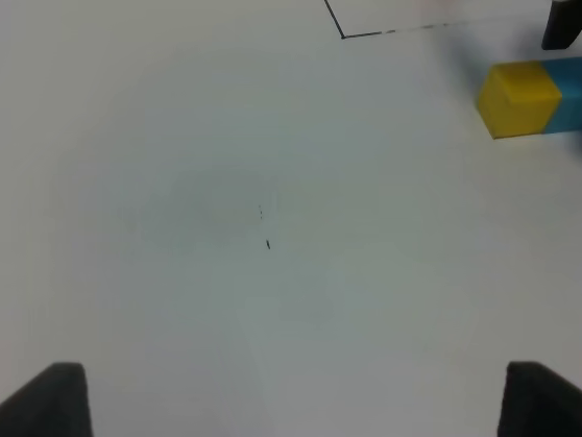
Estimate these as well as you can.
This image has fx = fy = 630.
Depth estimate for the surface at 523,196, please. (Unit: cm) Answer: 44.7 cm
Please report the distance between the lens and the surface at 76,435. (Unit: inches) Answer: 4.4 in
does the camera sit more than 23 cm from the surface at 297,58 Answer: Yep
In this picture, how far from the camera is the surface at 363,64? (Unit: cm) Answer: 51.7 cm
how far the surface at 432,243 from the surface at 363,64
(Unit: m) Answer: 0.176 m
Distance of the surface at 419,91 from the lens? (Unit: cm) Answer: 50.3 cm
